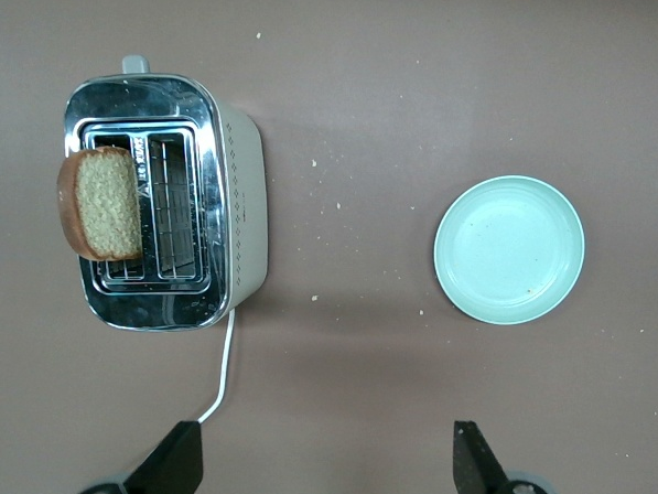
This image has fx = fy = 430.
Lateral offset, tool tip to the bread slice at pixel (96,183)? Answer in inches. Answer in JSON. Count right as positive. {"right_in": -9}
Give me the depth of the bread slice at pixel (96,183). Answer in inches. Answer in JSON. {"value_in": 15}
